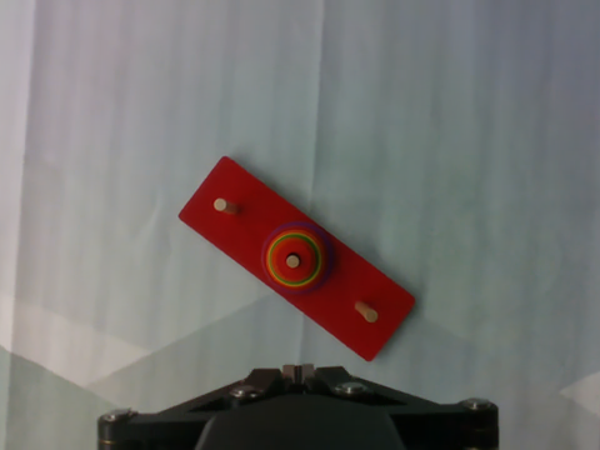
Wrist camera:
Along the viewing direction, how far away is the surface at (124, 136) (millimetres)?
428 millimetres
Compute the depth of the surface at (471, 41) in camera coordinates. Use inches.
16.7 inches
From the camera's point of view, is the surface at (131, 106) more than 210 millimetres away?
yes
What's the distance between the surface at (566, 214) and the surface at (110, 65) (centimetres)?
36.1 centimetres
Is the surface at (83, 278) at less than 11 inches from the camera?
no
